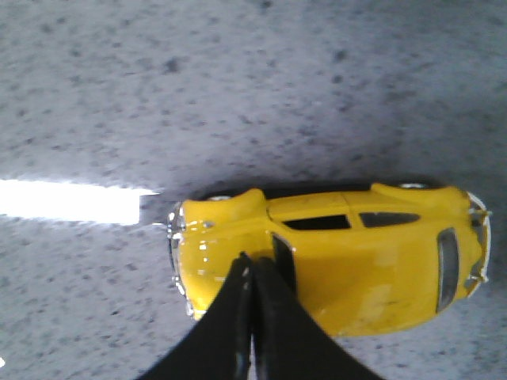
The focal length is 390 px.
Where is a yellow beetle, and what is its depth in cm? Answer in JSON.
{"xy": [377, 256], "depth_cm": 11.1}
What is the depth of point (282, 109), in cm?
13.9
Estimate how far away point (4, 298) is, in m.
0.152
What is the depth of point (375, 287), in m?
0.111
